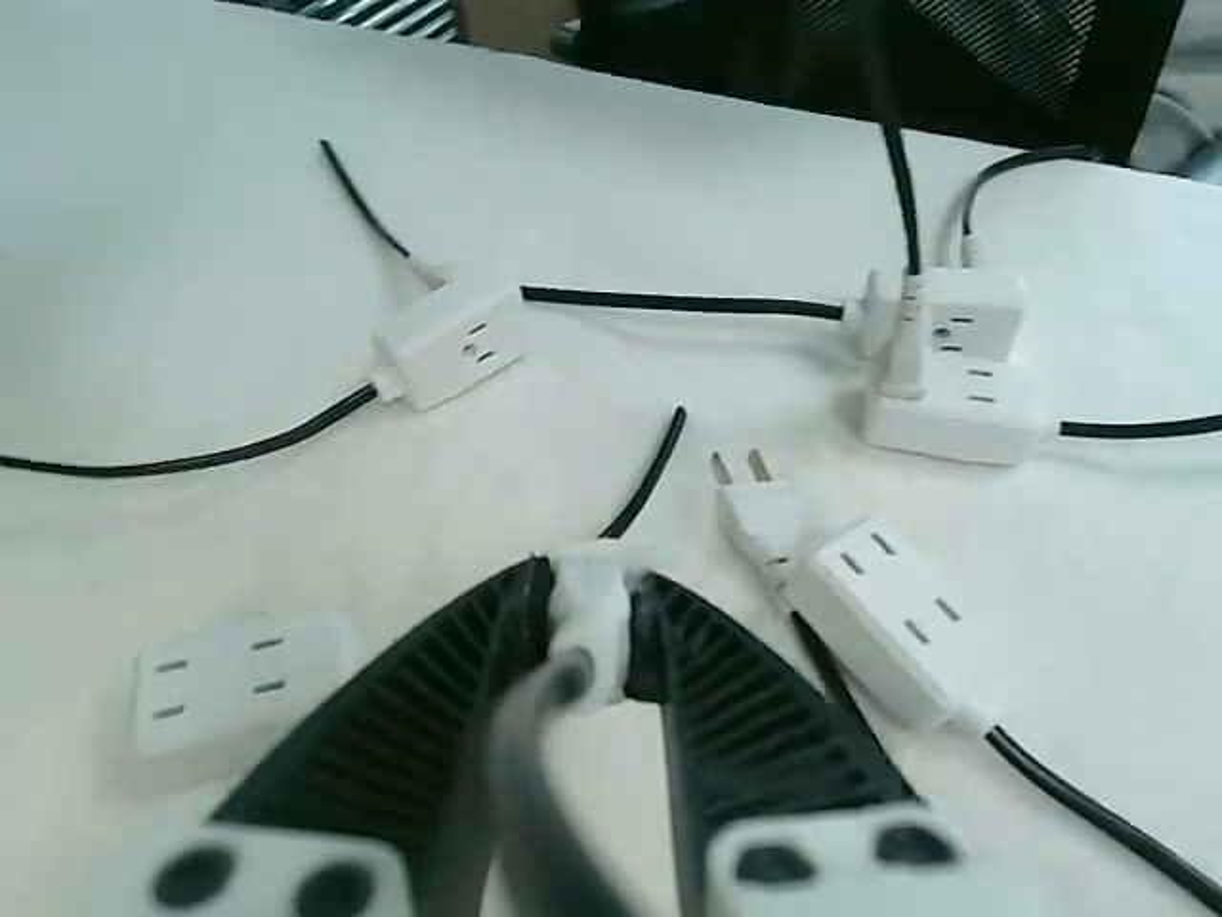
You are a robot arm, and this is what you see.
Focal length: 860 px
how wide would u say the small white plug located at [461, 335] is 3.2 centimetres
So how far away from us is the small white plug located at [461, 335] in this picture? 27.4 centimetres
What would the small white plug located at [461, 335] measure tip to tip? 5.4 centimetres
